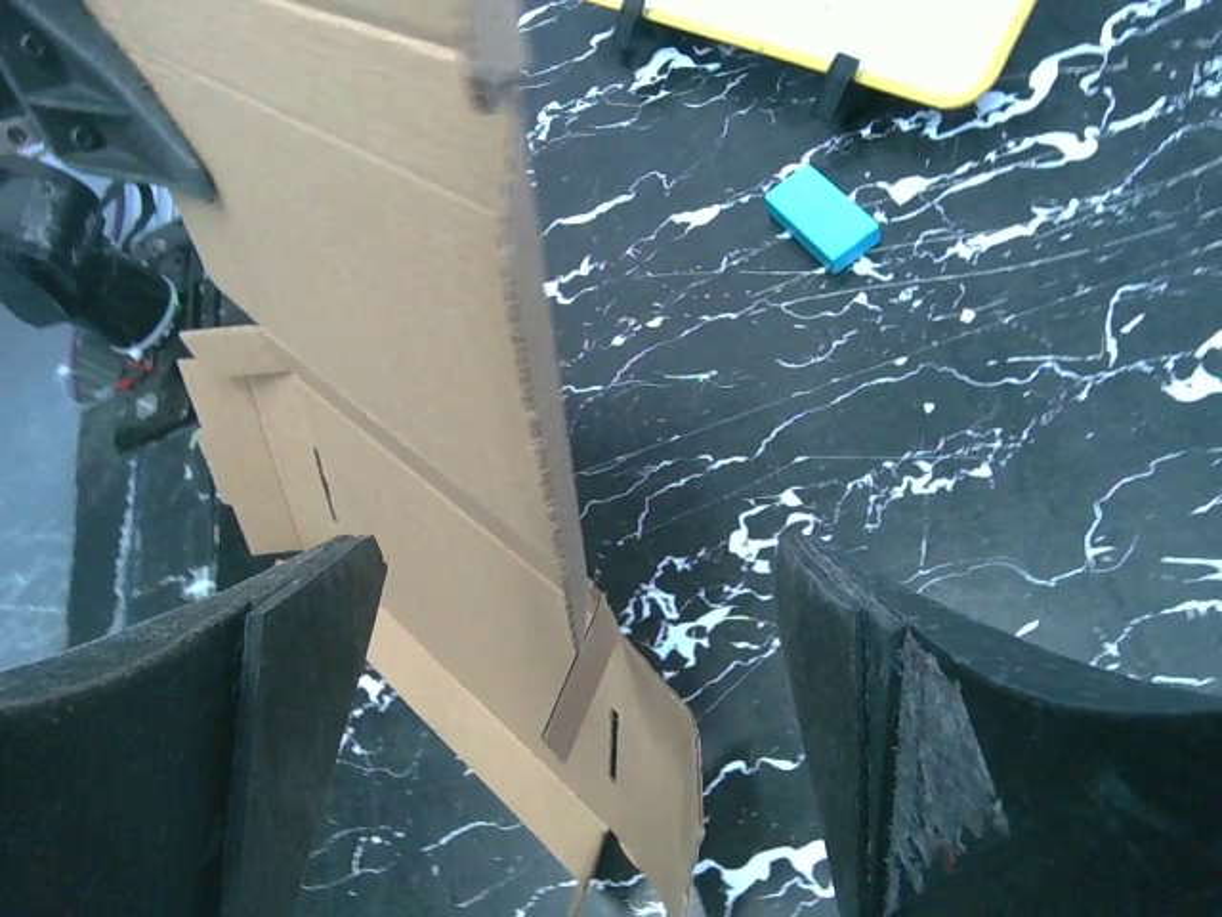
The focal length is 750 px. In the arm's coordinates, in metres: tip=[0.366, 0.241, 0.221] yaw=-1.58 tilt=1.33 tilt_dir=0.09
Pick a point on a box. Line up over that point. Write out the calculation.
Box: pixel (388, 402)
Spot straight below the gripper: (751, 688)
Offset right in the image ≈ -0.070 m
Offset up in the image ≈ 0.060 m
Image right, in the arm's axes = (cos(yaw), sin(yaw)) = (cos(-1.58), sin(-1.58)) = (-0.009, -1.000)
Image up, in the arm's axes = (-sin(yaw), cos(yaw)) = (1.000, -0.009)
Move = offset right · image right + offset up · image up = -0.070 · (-0.009, -1.000) + 0.060 · (1.000, -0.009) = (0.061, 0.069) m
New position = tip + move = (0.366, 0.241) + (0.061, 0.069) = (0.427, 0.310) m
Length of the move = √(0.061² + 0.069²) = 0.092 m
Lined up already (within 0.02 m)? 0.092 ≥ 0.02, so no
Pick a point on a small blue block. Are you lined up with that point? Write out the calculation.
Small blue block: pixel (808, 205)
Spot straight below the gripper: (751, 688)
Offset right in the image ≈ 0.053 m
Offset up in the image ≈ 0.230 m
Image right, in the arm's axes = (cos(yaw), sin(yaw)) = (cos(-1.58), sin(-1.58)) = (-0.009, -1.000)
Image up, in the arm's axes = (-sin(yaw), cos(yaw)) = (1.000, -0.009)
Move = offset right · image right + offset up · image up = 0.053 · (-0.009, -1.000) + 0.230 · (1.000, -0.009) = (0.230, -0.055) m
New position = tip + move = (0.366, 0.241) + (0.230, -0.055) = (0.596, 0.186) m
Length of the move = √(0.230² + (-0.055)²) = 0.236 m
Lined up (within 0.02 m)? 0.236 ≥ 0.02, so no
